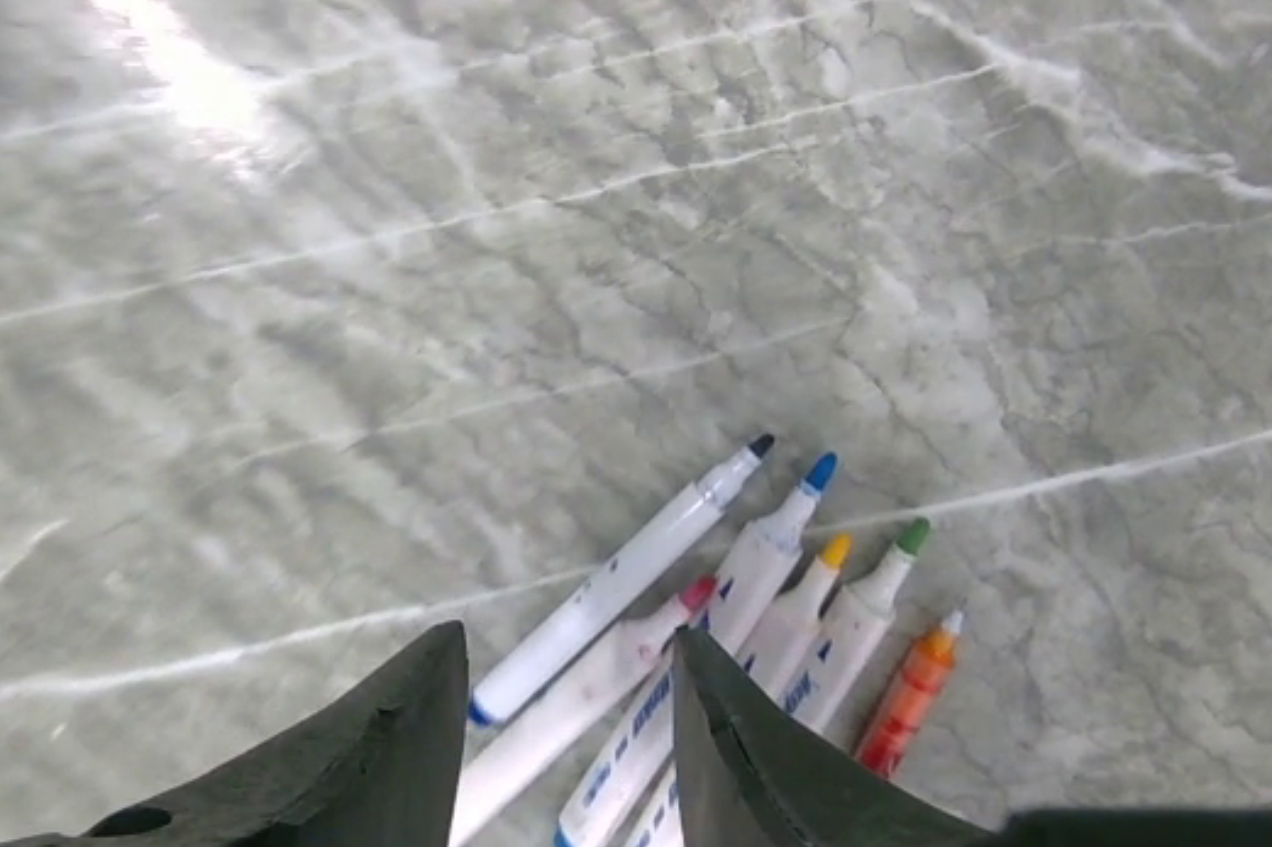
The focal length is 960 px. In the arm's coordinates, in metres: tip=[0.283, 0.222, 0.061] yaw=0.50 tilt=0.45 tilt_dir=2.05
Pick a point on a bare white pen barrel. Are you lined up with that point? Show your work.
Bare white pen barrel: at (638, 565)
Spot straight below the gripper: (572, 517)
Gap right in the picture ≈ 0.013 m
Gap up in the picture ≈ -0.007 m
Picture right, in the arm's axes = (cos(yaw), sin(yaw)) = (cos(0.50), sin(0.50)) = (0.878, 0.479)
Picture up, in the arm's axes = (-sin(yaw), cos(yaw)) = (-0.479, 0.878)
Move = gap right * picture right + gap up * picture up = 0.013 * (0.878, 0.479) + (-0.007) * (-0.479, 0.878) = (0.015, 0.000) m
Goal = tip + move = (0.283, 0.222) + (0.015, 0.000) = (0.298, 0.222) m
Distance to move = sqrt(0.015^2 + 0.000^2) = 0.015 m
Lined up (within 0.02 m)? 0.015 < 0.02, so yes
